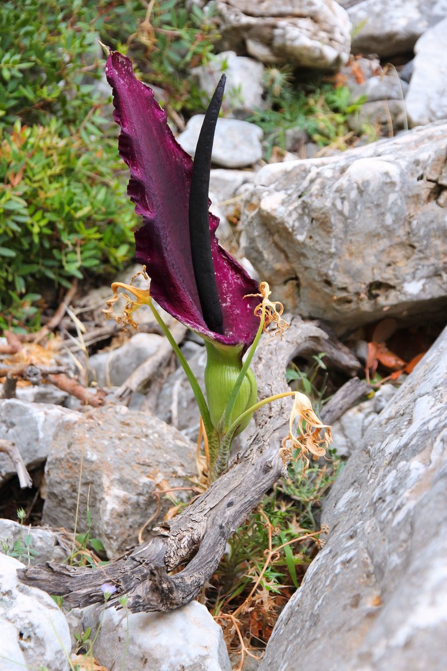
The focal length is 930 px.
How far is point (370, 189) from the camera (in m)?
1.272
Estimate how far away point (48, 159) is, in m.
1.574
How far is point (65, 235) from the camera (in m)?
1.582
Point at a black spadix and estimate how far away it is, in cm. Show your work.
Location: (203, 215)
Edge pixels: (207, 324), (223, 74)
Size in pixels = √((223 - 207)² + (324 - 74)²) = 251 px
True size ≈ 27.2 cm
Distance from the camera = focal length × true size / size in pixels = 930 × 27.2 / 251 = 100.8 cm
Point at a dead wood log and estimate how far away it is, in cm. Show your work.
Location: (209, 508)
Edge pixels: (113, 604), (337, 344)
Size in pixels = √((337 - 113)² + (604 - 344)²) = 343 px
True size ≈ 35.9 cm
Distance from the camera = focal length × true size / size in pixels = 930 × 35.9 / 343 = 97.3 cm
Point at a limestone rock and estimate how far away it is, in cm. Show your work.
Location: (114, 473)
Edge pixels: (43, 519), (177, 431)
Size in pixels = √((177 - 43)² + (519 - 431)²) = 160 px
True size ≈ 20.3 cm
Distance from the camera = focal length × true size / size in pixels = 930 × 20.3 / 160 = 118.0 cm
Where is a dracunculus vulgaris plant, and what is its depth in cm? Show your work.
Location: (188, 260)
Edge pixels: (128, 58), (225, 468)
Size in pixels = √((225 - 128)² + (468 - 58)²) = 421 px
True size ≈ 46.7 cm
Distance from the camera = focal length × true size / size in pixels = 930 × 46.7 / 421 = 103.2 cm
